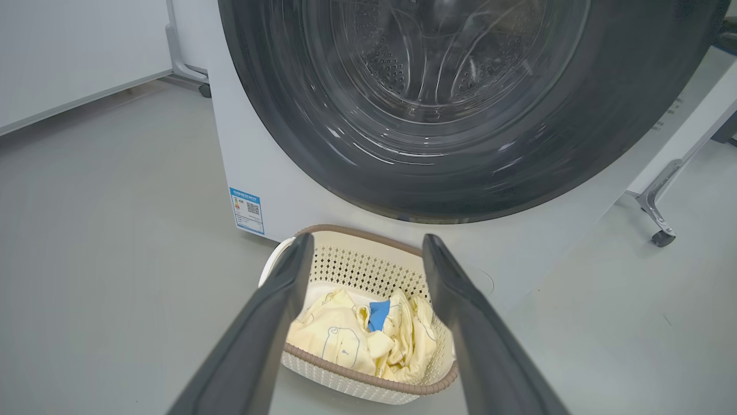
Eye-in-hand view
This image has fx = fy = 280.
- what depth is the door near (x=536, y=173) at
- 0.323 meters
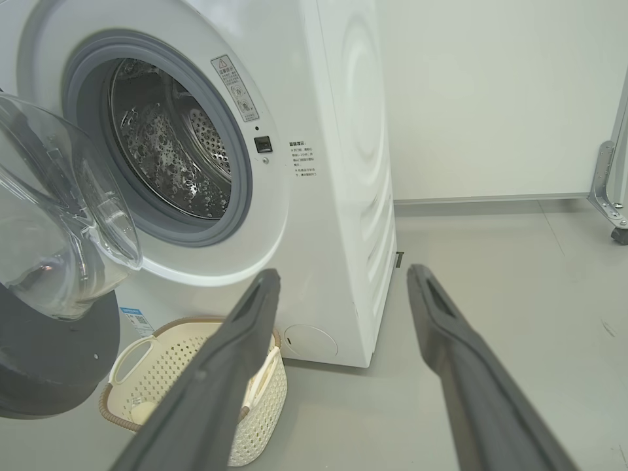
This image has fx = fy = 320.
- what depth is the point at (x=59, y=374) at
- 0.322 meters
